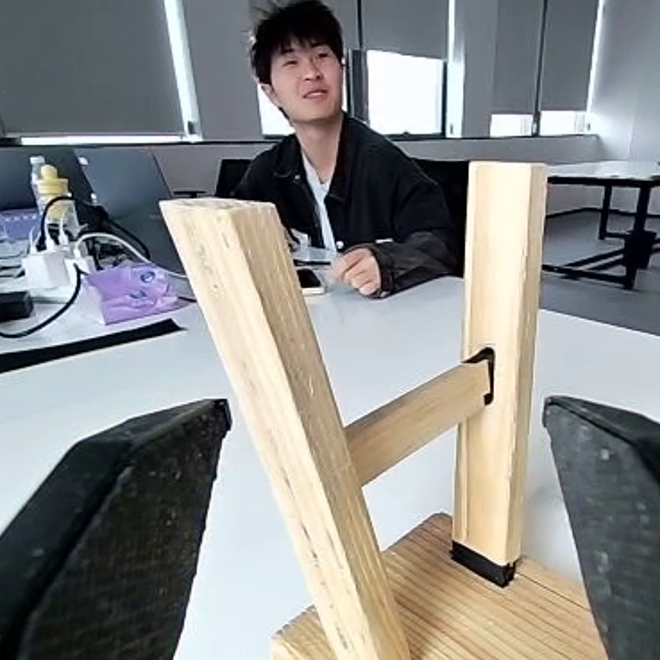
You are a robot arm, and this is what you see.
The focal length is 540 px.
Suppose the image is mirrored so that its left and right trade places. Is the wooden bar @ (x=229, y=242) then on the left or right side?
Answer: right
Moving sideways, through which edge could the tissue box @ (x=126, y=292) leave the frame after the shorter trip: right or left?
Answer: left
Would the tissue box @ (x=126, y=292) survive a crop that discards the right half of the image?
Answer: yes
